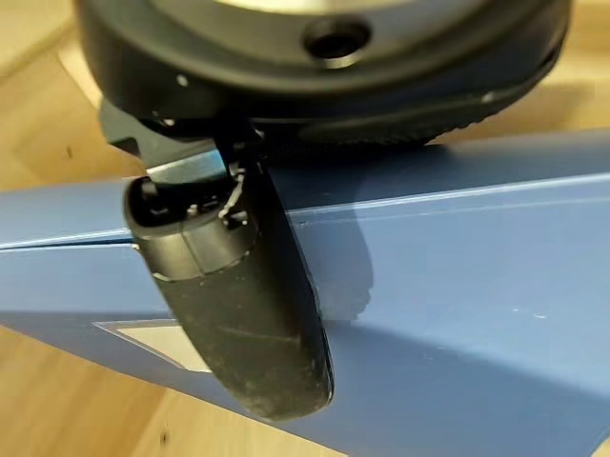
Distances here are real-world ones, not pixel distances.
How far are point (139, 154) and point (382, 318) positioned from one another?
0.09m

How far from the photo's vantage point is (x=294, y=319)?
0.07 m

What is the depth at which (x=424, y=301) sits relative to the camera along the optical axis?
0.10 meters

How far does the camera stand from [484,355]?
0.388 ft

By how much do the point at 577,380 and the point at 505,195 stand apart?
95 mm

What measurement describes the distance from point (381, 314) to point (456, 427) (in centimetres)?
10.4

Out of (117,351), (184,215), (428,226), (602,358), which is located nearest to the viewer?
(184,215)

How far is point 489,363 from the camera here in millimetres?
121

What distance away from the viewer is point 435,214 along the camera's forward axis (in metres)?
0.08

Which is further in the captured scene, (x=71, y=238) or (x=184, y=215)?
(x=71, y=238)

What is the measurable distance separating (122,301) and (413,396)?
15.0cm

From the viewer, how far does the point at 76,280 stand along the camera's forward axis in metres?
0.13

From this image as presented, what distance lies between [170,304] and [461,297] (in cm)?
9.0

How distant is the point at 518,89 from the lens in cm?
5.5

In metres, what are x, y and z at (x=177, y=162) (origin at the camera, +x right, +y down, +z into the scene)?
(-0.027, -0.016, 0.061)

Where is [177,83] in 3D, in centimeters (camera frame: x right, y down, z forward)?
(-2.1, -2.6, 4.8)

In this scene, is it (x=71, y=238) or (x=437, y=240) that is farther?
(x=71, y=238)

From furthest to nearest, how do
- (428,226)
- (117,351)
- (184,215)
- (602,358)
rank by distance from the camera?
(117,351) → (602,358) → (428,226) → (184,215)

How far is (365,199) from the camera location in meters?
0.08

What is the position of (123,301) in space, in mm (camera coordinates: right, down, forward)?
(-85, 29, 136)

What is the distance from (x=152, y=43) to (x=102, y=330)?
16.9 centimetres

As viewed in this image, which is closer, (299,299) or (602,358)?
(299,299)

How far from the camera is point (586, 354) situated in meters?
0.11
